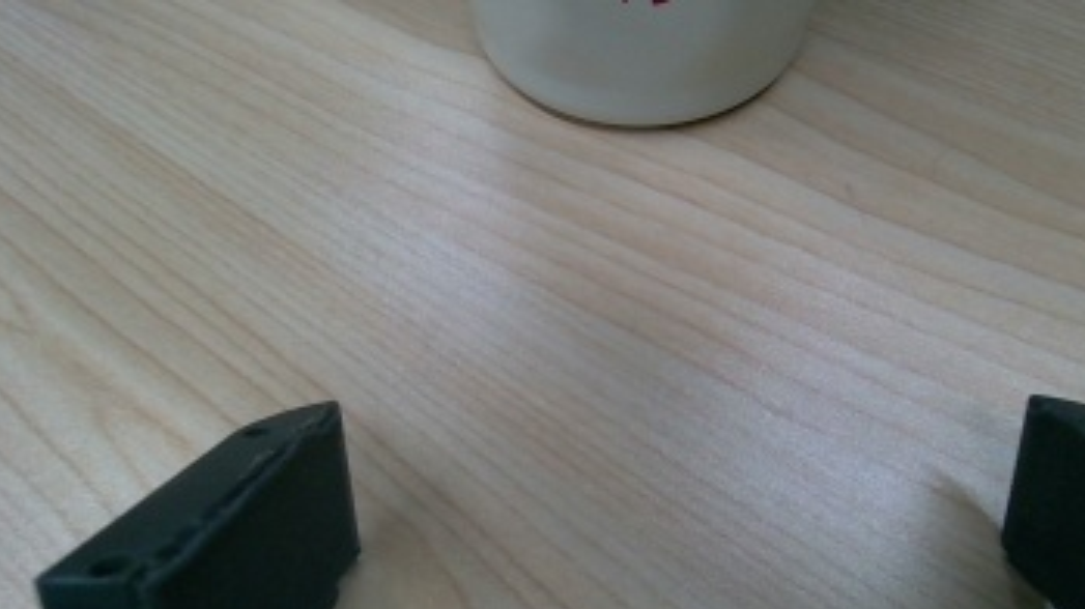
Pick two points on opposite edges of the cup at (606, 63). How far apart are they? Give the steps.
True size ~ 5.9 cm
Endpoints: (495, 63), (788, 63)
Size in pixels = 788 - 495 = 293 px
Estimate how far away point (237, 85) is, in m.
0.140
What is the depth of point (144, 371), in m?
0.110
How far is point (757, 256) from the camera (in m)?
0.120
